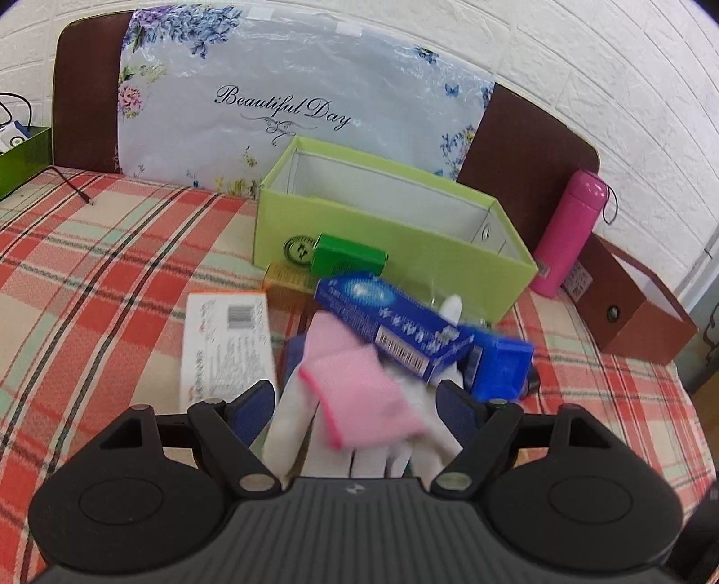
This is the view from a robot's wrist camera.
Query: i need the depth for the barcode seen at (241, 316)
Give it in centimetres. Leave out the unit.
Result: 25
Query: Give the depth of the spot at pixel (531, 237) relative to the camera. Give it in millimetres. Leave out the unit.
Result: 460
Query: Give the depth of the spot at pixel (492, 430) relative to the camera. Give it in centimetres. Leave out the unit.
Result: 8
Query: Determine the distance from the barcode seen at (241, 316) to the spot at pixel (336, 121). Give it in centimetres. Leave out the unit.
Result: 26
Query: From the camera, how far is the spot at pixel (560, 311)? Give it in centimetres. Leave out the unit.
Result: 43
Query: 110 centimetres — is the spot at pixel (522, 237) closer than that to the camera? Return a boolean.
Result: True
